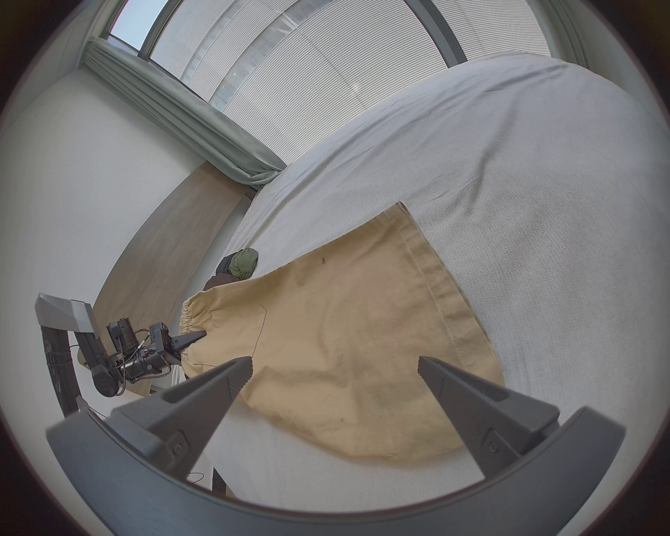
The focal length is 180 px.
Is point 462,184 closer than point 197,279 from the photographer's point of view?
Yes

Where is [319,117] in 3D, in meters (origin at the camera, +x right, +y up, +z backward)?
(-0.094, 0.968, -0.950)

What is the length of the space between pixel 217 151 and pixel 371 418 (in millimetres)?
1501

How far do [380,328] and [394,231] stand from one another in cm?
11.5

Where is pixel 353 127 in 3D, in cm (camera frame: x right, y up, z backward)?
(8.7, 64.3, -69.5)

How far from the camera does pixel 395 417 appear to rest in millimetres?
119

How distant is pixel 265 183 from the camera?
1191mm

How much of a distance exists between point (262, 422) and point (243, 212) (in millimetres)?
1372

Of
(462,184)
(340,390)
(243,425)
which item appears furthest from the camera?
(243,425)

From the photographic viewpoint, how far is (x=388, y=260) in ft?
0.679

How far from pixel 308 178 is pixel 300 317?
0.501 metres

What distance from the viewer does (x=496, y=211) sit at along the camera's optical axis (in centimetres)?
14.5

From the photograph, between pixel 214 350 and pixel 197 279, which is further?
pixel 197 279

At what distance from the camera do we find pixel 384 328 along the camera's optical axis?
0.565 ft

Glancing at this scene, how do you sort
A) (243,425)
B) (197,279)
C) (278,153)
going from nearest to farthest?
(243,425) < (197,279) < (278,153)

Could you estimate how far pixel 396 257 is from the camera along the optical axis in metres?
0.202

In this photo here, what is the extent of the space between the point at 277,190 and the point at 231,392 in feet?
3.039

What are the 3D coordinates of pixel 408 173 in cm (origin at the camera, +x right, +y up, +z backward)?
(12.3, 15.9, -26.8)

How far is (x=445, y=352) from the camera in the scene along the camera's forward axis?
125mm

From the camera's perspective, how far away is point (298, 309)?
24.7cm

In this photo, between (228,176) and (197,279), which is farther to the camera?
(228,176)

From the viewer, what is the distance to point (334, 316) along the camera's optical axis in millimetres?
216

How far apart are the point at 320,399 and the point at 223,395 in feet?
0.429
